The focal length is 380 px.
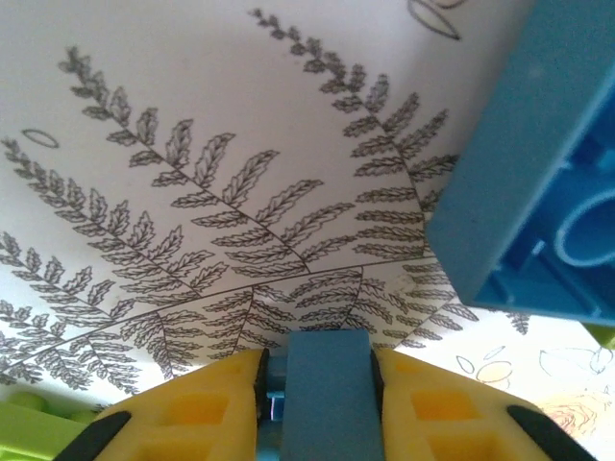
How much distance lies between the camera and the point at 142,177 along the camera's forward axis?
2.61 inches

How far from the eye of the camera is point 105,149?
0.207 feet

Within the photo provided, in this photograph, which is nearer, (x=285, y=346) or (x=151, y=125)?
(x=151, y=125)

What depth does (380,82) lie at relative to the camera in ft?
0.197

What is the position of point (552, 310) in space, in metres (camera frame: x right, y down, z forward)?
(0.038, 0.012, 0.058)

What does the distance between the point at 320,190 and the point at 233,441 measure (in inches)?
1.72

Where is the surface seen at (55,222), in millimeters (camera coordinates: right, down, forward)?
(-48, -2, 70)

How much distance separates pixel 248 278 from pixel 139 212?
0.084ft

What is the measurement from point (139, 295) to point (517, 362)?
102 mm

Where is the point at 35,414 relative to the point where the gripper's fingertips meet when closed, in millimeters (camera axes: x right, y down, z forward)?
(-73, 13, 2)

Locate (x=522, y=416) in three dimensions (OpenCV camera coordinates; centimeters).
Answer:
(3.4, 3.0, 5.9)

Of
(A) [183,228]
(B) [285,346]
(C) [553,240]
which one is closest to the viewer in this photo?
(C) [553,240]

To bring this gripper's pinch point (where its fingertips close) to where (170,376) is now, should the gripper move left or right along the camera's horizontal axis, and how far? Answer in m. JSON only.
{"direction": "left", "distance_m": 0.039}

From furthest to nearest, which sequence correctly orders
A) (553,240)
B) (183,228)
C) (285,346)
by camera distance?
(285,346)
(183,228)
(553,240)

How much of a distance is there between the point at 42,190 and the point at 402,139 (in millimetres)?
65

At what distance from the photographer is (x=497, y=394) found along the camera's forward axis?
0.217 feet

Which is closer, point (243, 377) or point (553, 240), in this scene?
point (553, 240)

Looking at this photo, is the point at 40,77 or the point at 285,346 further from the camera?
the point at 285,346

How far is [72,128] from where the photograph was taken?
61 mm

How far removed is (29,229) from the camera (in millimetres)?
71

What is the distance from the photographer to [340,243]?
0.078 metres

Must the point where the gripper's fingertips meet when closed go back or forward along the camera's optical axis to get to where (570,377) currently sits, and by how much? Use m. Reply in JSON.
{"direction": "forward", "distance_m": 0.018}

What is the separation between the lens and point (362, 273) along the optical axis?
8.3 centimetres

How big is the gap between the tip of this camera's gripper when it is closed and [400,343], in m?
0.022

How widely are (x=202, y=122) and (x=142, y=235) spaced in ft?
0.088

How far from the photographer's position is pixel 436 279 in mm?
85
